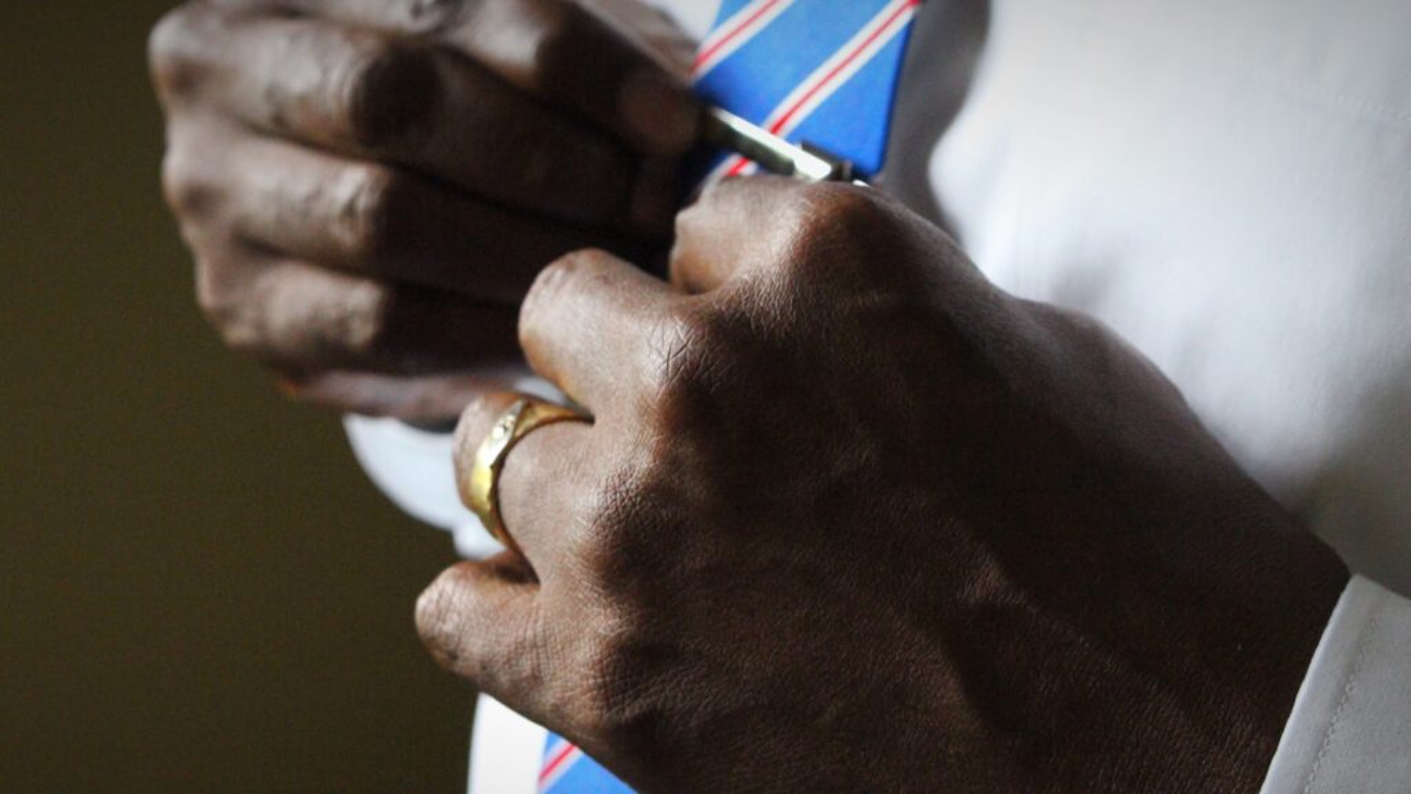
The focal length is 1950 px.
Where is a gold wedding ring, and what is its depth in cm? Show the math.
Location: (496, 456)
Edge pixels: (480, 521), (538, 400)
Size in pixels = √((538 - 480)² + (521 - 400)²) = 134 px
Physical size ≈ 1.9 cm
Depth = focal length · physical size / size in pixels = 1950 · 1.9 / 134 = 27.6 cm
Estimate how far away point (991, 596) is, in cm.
23.6
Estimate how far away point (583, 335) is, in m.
0.262
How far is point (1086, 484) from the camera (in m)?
0.239
